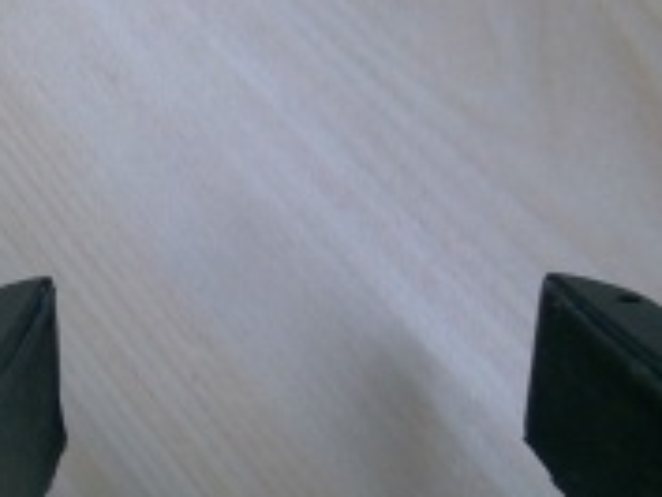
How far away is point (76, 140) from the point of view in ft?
0.48

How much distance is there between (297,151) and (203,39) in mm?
28

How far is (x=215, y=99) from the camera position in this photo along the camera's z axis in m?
0.15

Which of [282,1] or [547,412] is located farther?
[282,1]

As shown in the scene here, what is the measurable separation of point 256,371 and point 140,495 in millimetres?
30

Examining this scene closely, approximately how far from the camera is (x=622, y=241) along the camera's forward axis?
0.503 feet

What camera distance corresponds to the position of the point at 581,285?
0.10 m

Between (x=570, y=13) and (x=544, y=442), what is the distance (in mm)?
91

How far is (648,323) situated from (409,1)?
3.51 inches

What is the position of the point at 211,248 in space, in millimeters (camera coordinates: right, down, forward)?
(-22, 0, 146)

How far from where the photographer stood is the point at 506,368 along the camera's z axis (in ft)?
0.48

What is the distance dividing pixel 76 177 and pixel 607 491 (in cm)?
10.3

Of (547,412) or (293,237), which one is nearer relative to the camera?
(547,412)

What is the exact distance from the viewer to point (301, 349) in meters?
0.14

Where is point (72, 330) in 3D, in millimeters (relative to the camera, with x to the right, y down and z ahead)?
(-47, 15, 141)

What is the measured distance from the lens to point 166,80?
0.15 meters

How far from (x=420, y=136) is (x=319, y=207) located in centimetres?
2.3

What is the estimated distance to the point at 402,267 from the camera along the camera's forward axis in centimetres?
14.9

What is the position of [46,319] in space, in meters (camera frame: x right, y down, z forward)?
(-0.033, 0.008, 0.092)

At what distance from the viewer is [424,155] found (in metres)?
0.15

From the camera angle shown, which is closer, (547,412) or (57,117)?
(547,412)
